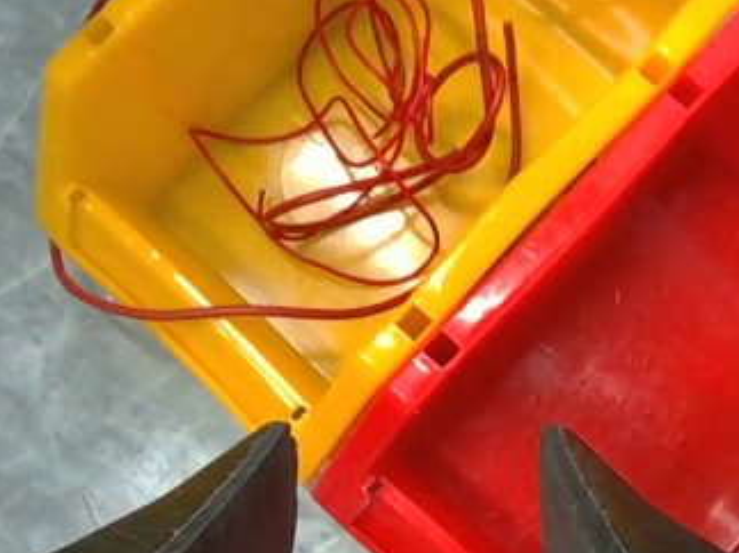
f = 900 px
How far off is the yellow box located at column 156, row 67 from whoever took this picture? (in cm) Return JSON.
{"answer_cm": 26.4}

dist the spot at column 85, row 396 to the red box located at column 728, row 341? (in cm) Return JSON.
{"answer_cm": 21.4}

Depth of the red box located at column 728, row 341 from the viewer? (in cm) Return JSON.
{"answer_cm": 28.3}

Camera distance of the spot at column 85, row 396? (in cm) Return JSON.
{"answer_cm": 30.9}

ok so the spot at column 28, row 273 and the spot at column 417, row 385, which one is further away from the camera in this shot
Return JSON.
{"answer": "spot at column 28, row 273"}

how far is the yellow box located at column 156, row 67 from the spot at column 28, row 273 in real life
(in cm) Return JSON.
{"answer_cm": 9.9}

